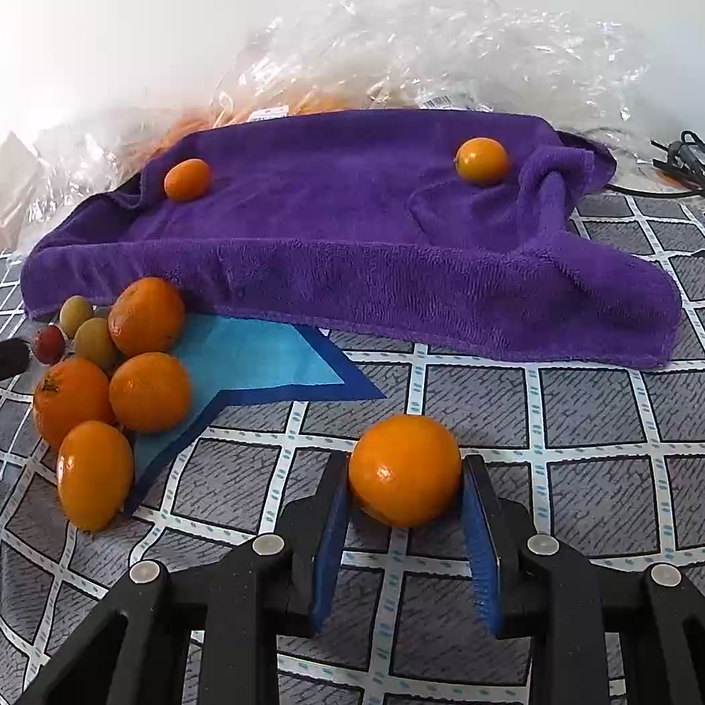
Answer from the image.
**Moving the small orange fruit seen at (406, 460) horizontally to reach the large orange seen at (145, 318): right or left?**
left

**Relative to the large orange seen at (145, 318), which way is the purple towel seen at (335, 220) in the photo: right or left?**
right

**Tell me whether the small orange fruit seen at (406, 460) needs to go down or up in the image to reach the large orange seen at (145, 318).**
up

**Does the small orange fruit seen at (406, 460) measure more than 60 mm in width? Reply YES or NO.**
NO

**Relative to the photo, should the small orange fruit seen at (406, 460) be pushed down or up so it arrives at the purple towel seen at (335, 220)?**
up

